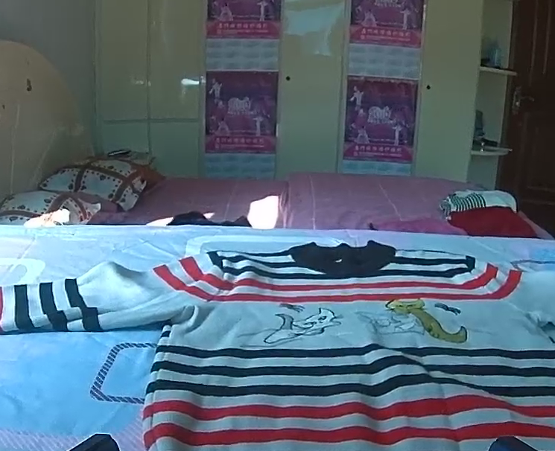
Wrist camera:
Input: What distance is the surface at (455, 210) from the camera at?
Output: It's 188.5 centimeters away.
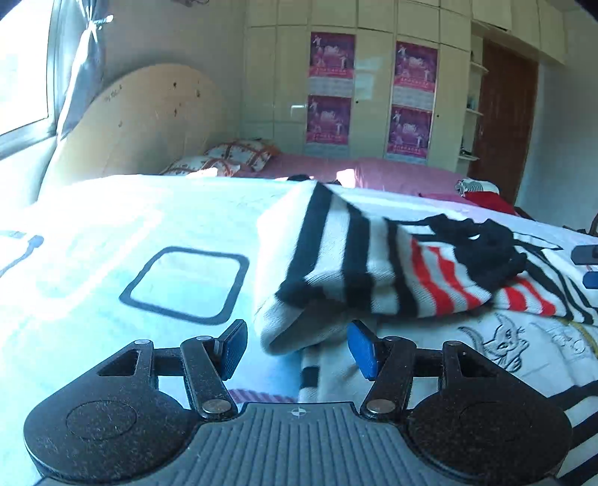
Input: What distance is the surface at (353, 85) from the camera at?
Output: It's 209.9 centimeters away.
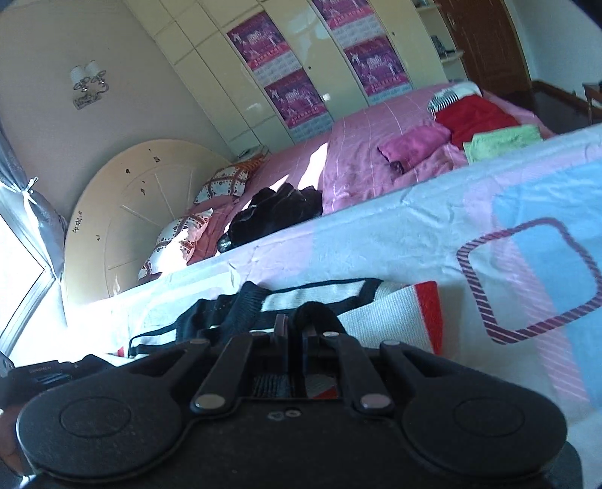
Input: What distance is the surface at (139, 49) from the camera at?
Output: It's 162.7 centimeters away.
